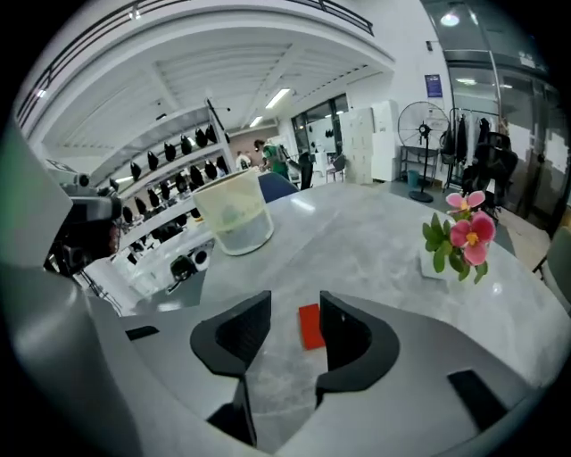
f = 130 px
Question: How far into the scene is the surface at (243, 192), counting from the camera (meters)? Number only.
Answer: 0.285

Question: Please tell me the depth of the red block at (310, 327) as seen from the camera. In meters, please. Number only.
Answer: 0.156

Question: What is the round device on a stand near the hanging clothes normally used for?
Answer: It is a fan, normally used to move air and cool people or a room.

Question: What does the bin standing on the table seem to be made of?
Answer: It seems to be made of translucent plastic.

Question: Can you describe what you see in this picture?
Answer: My two black gripper fingers are on either side of a small red object on a grey table, with a pale bin and pink flowers also on it, and a large white room with racks, a standing fan and a person in green in the background.

Question: Checking: how far is the surface at (288, 317) from my camera right now (meters)? Number only.
Answer: 0.189

